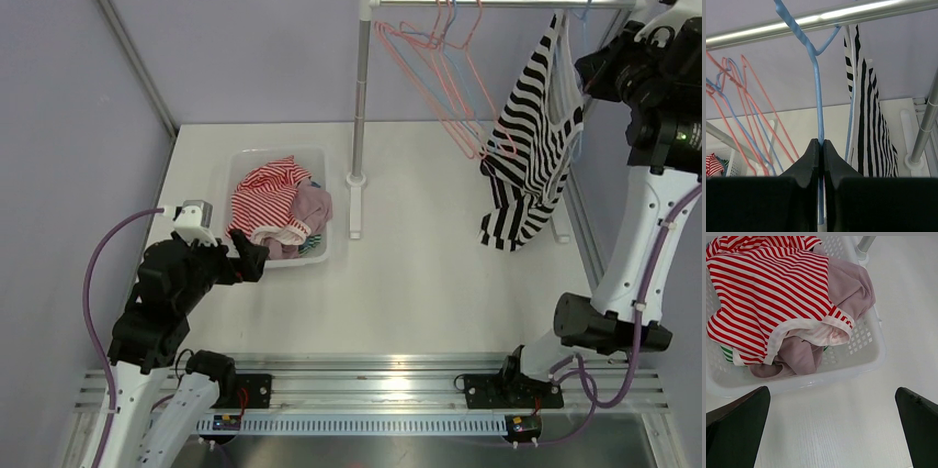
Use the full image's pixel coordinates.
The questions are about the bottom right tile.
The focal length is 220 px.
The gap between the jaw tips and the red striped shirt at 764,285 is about 8 in.
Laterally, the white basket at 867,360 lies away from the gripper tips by 2 in right.
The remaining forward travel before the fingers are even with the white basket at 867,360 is 6 in.
